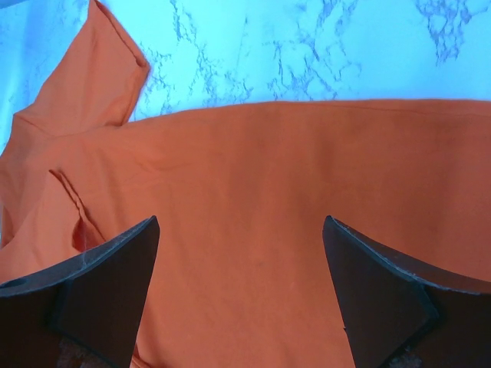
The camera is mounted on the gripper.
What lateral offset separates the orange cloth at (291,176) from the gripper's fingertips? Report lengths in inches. 1.5 inches to the right
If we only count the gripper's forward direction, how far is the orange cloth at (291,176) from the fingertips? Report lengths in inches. 2.6 inches
